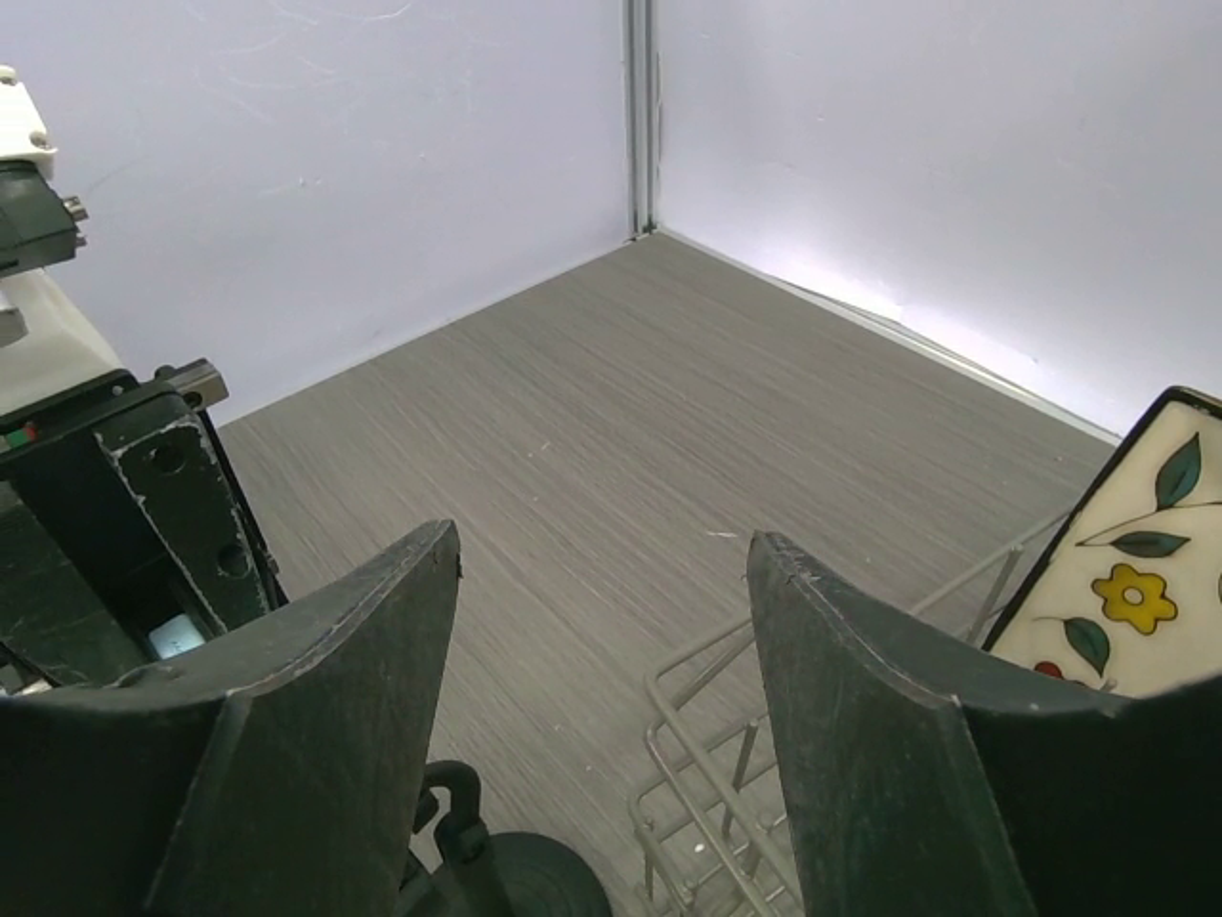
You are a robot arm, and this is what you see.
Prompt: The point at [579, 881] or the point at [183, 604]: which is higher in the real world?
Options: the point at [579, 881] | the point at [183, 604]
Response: the point at [183, 604]

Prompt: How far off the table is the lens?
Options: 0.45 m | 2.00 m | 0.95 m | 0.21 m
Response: 0.45 m

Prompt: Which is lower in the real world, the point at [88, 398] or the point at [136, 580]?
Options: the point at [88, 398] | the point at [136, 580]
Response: the point at [136, 580]

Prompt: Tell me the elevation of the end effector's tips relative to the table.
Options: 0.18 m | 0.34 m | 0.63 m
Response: 0.34 m

